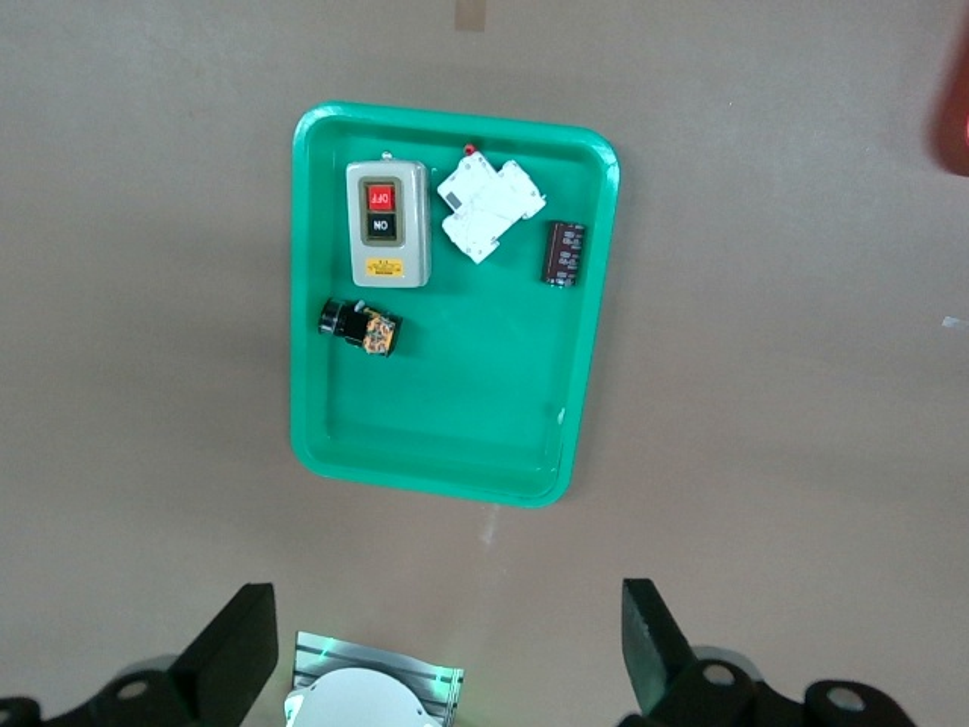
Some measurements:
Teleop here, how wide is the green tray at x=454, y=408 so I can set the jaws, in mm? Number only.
266

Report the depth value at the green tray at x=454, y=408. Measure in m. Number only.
0.556

